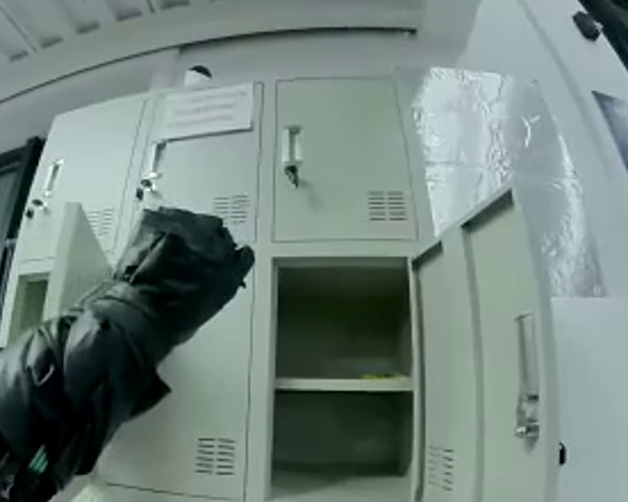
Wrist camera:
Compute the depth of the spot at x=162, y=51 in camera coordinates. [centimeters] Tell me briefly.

The spot at x=162, y=51 sits 173.6 cm from the camera.

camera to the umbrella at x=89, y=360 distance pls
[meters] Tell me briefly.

The umbrella at x=89, y=360 lies at roughly 0.135 m from the camera.

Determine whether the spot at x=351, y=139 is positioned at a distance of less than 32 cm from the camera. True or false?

False

